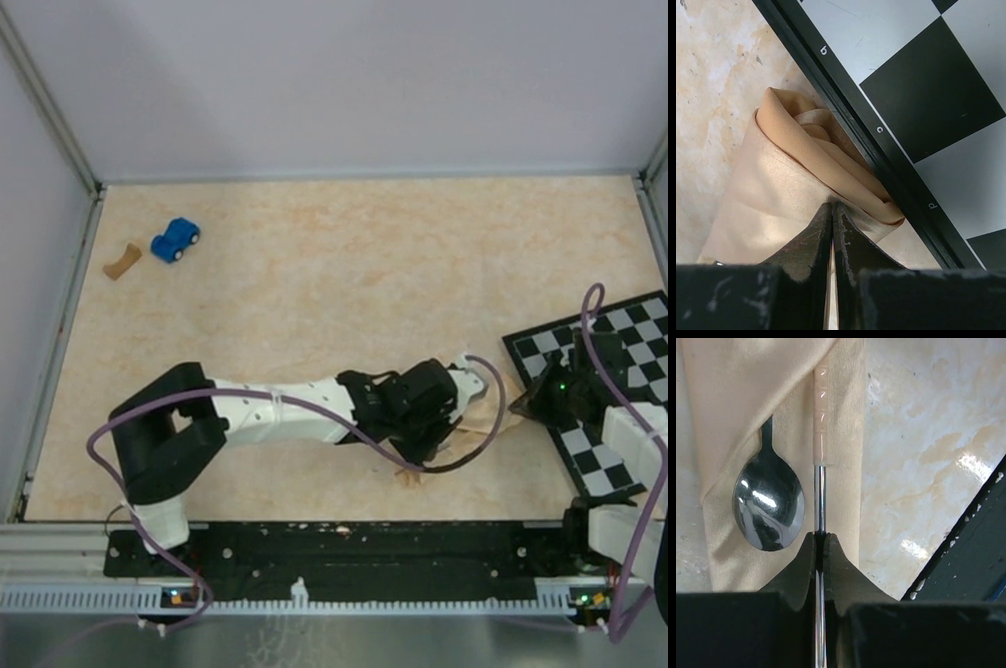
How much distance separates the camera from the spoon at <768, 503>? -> about 148mm
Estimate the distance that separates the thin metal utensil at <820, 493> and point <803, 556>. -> about 47mm
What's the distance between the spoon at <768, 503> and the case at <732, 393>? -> about 54mm
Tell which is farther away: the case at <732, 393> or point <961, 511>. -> point <961, 511>
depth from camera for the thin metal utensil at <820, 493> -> about 150mm
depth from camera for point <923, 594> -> about 216mm
